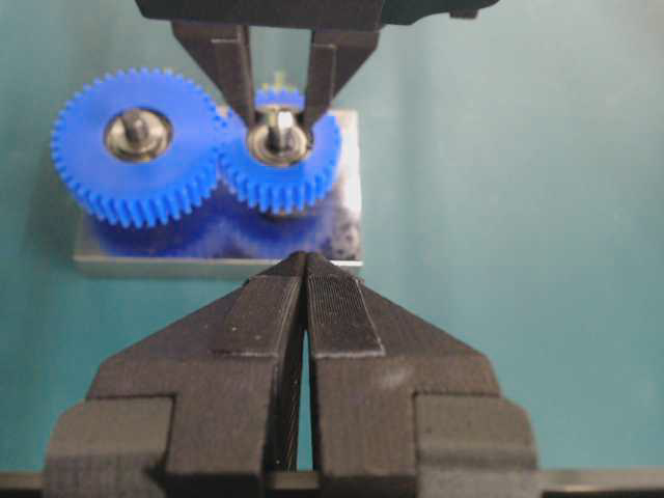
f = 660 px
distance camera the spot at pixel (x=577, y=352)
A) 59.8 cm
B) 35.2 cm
B) 35.2 cm
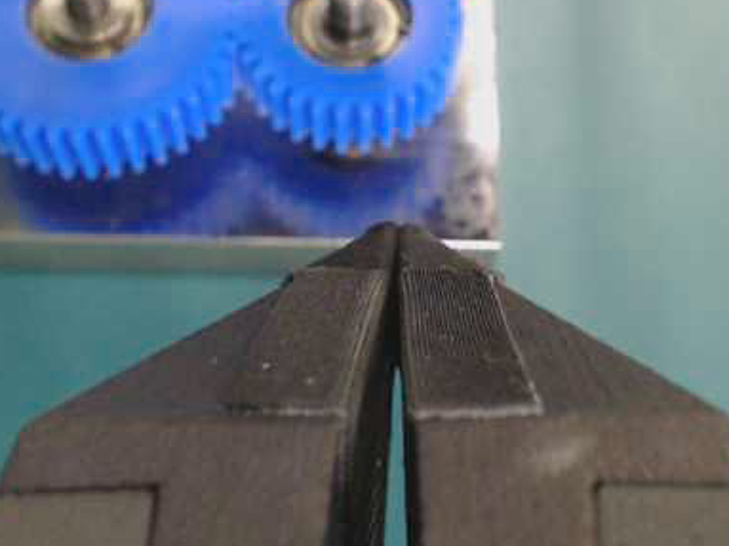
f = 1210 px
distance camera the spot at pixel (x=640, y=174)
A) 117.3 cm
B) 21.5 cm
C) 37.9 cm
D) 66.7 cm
C) 37.9 cm
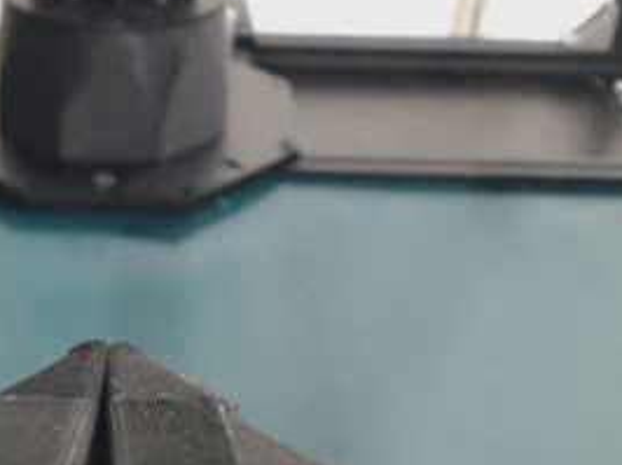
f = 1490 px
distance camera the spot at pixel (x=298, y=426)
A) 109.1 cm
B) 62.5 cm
B) 62.5 cm
